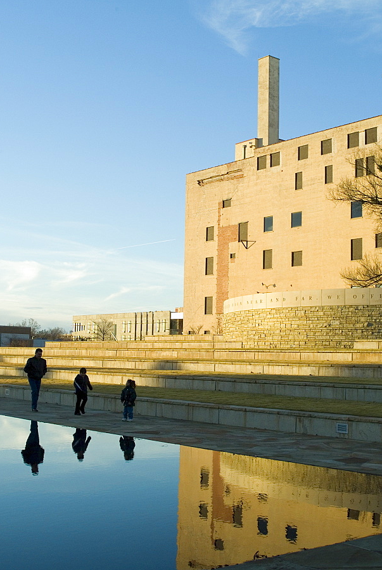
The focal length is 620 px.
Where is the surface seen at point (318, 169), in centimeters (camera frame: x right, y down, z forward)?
(940, -851, 4569)

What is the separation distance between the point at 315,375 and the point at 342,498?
13.2m

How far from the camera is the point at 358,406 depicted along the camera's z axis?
46.1 feet

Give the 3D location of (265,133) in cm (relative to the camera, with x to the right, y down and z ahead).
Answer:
(655, -1326, 5428)

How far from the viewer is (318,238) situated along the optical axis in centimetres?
4494

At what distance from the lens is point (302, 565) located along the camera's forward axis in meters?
4.78

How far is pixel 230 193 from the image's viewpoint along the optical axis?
52.6 m

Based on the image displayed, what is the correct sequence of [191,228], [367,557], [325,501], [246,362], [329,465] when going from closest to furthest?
[367,557], [325,501], [329,465], [246,362], [191,228]

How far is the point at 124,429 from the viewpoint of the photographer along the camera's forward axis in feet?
43.2

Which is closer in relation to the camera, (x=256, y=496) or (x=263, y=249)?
(x=256, y=496)

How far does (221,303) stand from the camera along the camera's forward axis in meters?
51.9

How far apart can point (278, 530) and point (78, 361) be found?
2546cm

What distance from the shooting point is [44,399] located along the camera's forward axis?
20.0m

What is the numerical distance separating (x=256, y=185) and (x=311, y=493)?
44378mm

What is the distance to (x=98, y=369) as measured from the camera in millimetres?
24508

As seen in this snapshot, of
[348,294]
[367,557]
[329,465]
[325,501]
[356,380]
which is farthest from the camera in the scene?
[348,294]

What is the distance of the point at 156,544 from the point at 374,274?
30731 mm

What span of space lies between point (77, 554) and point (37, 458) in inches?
189

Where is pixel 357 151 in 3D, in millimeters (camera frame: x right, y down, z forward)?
(11590, -9298, 43051)

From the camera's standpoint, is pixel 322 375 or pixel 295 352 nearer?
pixel 322 375

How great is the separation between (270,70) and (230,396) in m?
44.1

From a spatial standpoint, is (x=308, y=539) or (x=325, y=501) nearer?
(x=308, y=539)

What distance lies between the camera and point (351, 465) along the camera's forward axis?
30.3 ft
